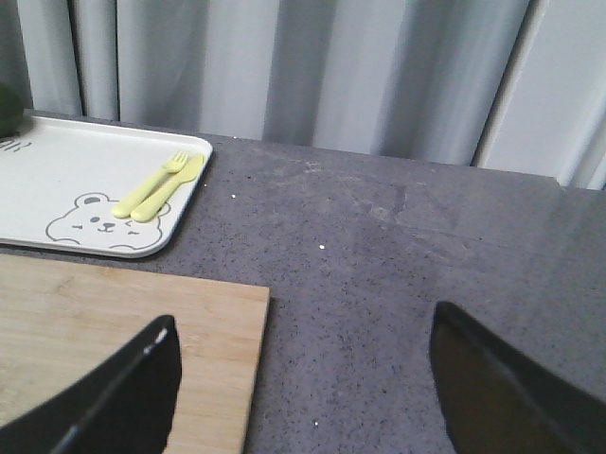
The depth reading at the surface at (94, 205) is 521 millimetres.
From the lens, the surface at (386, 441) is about 333 millimetres away.
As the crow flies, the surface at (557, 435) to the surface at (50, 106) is 795 millimetres.
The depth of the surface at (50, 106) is 713 millimetres.
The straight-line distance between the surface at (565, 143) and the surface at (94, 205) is 639 millimetres.
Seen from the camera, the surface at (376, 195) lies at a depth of 616 millimetres.
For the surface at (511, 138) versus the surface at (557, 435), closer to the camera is the surface at (557, 435).
